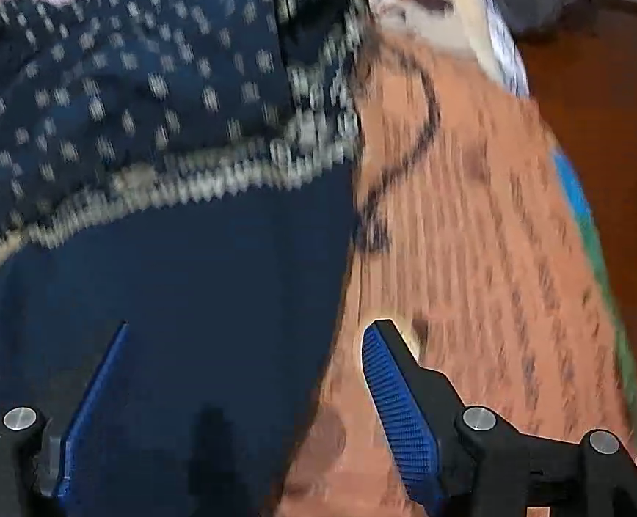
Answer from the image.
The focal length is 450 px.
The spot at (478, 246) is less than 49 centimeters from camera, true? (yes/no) yes
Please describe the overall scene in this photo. A dark navy fabric with a pale patterned border lies beside an orange cloth covered in dark markings. Two black gripper fingers with blue pads extend into view from the bottom. A reddish-brown surface is visible at the upper right.
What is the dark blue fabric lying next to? The dark blue fabric is lying next to an orange patterned cloth.
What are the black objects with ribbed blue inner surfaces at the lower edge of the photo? The fingers of a gripper
